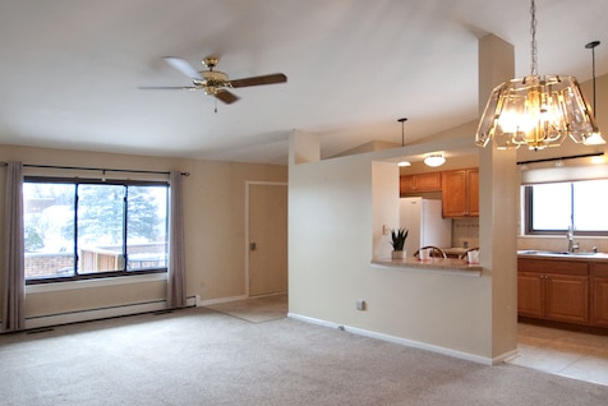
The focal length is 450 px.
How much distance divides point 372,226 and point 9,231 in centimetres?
441

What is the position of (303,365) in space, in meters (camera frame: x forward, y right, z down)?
(4.16, -0.01, 1.52)

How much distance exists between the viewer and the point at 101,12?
309 centimetres

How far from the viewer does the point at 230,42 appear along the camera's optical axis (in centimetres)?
374

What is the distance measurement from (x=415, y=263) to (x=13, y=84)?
427 cm

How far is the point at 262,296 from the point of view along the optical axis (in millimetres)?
7921

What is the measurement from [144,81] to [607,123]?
5481mm

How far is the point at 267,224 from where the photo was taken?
821 centimetres

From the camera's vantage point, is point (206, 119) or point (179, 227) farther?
point (179, 227)

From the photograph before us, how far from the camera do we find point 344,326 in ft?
18.2

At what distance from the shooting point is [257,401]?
3.30 m

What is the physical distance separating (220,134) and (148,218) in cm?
186

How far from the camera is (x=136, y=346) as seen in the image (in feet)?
15.5

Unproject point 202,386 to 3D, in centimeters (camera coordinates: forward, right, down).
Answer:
(359, -84, 151)

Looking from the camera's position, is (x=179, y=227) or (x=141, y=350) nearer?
(x=141, y=350)

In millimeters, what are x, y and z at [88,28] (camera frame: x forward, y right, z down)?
(3265, -1586, -1281)

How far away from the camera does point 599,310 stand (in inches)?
214

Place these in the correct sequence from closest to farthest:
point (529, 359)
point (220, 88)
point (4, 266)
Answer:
1. point (220, 88)
2. point (529, 359)
3. point (4, 266)

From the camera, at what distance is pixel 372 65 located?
465cm

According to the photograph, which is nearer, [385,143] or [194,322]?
[194,322]

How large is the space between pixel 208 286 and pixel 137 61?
4351 millimetres

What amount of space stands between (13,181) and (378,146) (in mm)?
5437

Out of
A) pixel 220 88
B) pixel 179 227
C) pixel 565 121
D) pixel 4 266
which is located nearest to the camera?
pixel 565 121
